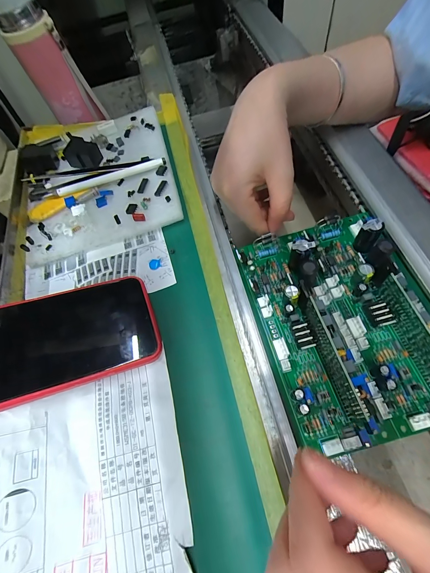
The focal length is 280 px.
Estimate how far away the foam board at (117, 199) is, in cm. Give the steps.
Endpoints: (20, 243), (178, 190)
Real size: about 17.5 cm
Size in pixels = sqrt((178 - 20)^2 + (243 - 190)^2) = 167 px
Depth = focal length * real size / size in pixels = 280 * 17.5 / 167 = 29.3 cm
